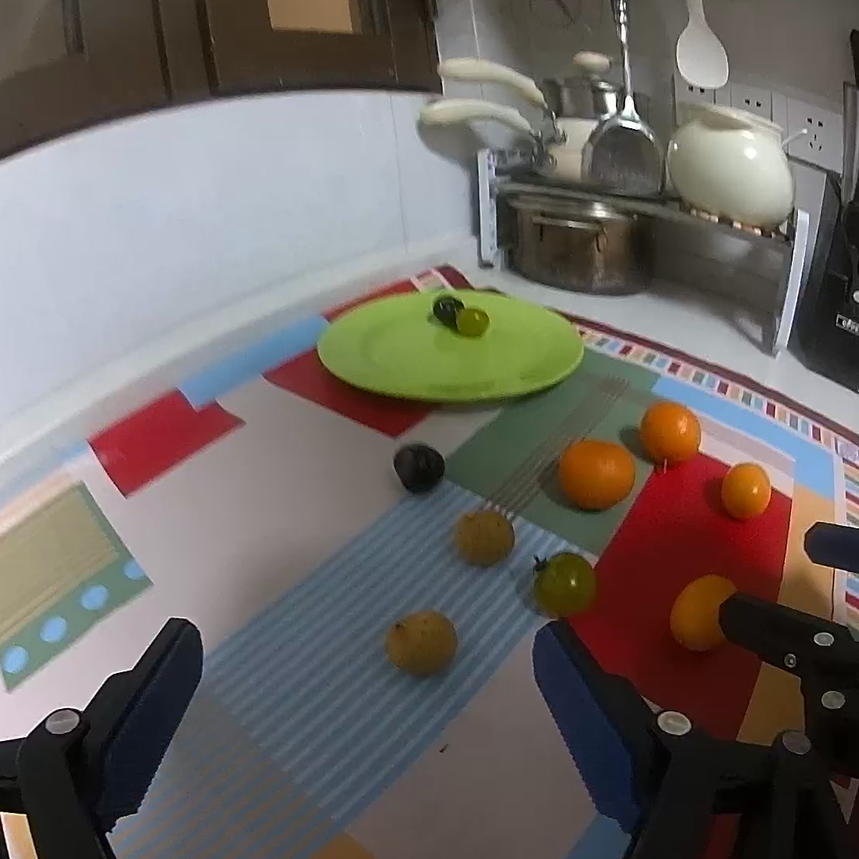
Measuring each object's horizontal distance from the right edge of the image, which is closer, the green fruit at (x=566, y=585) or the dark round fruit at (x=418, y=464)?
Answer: the green fruit
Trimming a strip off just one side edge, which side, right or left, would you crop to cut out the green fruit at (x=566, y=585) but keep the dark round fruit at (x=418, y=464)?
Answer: right
